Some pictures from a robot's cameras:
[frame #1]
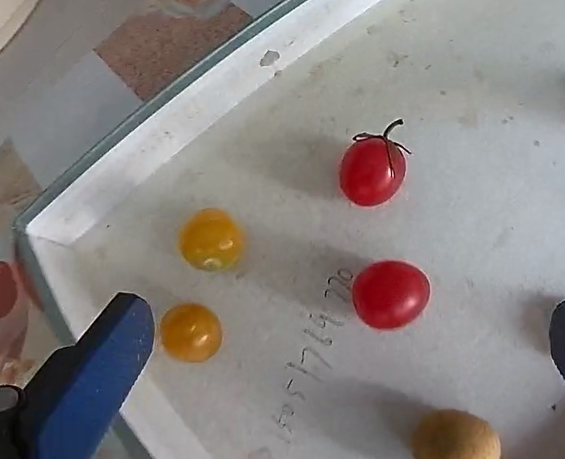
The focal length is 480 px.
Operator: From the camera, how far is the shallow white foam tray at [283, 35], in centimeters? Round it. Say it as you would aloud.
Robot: seventeen centimetres
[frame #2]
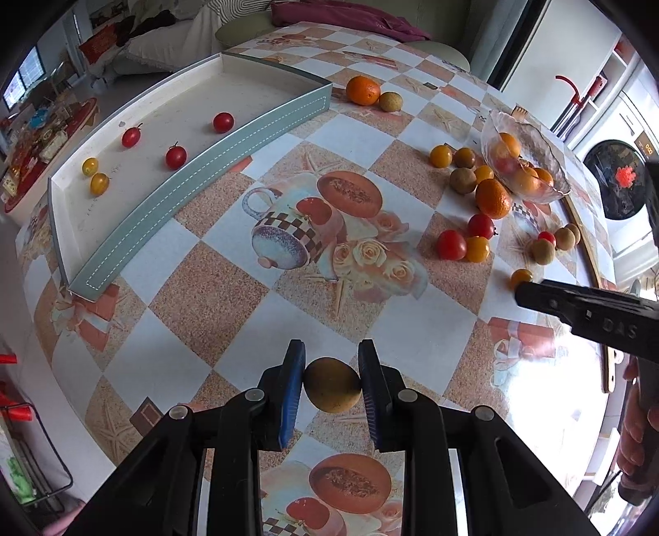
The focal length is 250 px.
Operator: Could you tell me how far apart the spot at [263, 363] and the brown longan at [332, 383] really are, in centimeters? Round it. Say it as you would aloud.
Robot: five centimetres
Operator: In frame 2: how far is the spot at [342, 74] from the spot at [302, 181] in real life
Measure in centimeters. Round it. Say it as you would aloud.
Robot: twenty-two centimetres
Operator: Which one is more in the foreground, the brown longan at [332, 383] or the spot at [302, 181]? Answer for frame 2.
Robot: the brown longan at [332, 383]
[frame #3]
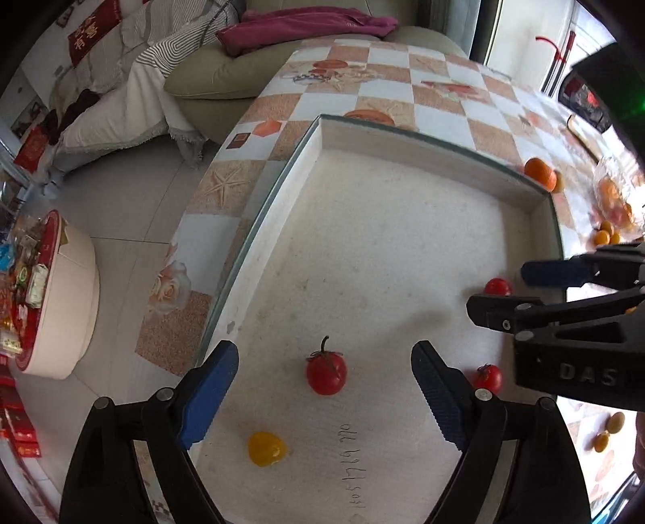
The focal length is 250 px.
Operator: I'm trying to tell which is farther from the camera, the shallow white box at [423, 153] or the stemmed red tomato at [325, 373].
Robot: the shallow white box
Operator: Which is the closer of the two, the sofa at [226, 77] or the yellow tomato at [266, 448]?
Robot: the yellow tomato
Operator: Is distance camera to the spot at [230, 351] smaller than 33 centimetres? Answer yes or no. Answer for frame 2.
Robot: yes
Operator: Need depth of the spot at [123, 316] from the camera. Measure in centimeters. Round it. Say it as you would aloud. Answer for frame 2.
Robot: fourteen centimetres
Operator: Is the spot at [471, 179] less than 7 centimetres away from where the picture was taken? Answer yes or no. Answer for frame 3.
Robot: no
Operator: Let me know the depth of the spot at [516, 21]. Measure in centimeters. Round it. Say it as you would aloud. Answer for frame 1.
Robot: eighteen centimetres
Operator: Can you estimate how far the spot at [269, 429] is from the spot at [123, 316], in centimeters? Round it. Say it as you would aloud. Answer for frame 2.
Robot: fifteen centimetres
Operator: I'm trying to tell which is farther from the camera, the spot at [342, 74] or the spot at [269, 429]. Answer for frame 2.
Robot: the spot at [342, 74]
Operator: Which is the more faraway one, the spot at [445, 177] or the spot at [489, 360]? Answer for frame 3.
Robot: the spot at [445, 177]
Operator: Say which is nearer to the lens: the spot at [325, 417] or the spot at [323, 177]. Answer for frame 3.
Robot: the spot at [325, 417]
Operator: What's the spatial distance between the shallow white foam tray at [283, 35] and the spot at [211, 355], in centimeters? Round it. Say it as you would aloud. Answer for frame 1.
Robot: twelve centimetres
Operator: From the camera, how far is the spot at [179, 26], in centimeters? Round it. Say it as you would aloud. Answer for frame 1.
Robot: twenty-one centimetres
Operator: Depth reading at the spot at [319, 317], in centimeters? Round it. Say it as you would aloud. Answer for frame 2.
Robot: fifteen centimetres
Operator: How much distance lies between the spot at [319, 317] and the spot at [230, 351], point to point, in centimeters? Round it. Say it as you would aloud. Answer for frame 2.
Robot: six centimetres
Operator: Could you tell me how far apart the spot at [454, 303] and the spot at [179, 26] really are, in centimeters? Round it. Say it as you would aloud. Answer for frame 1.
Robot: seventeen centimetres
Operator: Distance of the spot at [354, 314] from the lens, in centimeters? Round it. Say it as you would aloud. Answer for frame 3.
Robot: fifteen centimetres
